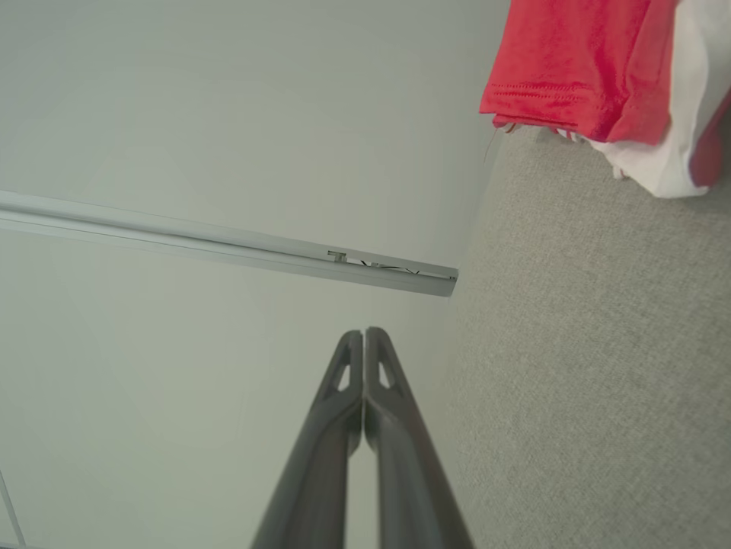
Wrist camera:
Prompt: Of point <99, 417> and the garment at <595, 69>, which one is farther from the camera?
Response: Point <99, 417>

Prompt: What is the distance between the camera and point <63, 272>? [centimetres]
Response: 70.1 centimetres

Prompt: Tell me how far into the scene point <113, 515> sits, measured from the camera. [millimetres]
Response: 908 millimetres

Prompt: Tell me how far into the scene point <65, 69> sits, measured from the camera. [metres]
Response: 0.601 metres

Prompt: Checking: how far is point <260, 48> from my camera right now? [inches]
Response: 24.2 inches

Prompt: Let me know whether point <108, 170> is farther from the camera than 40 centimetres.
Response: Yes

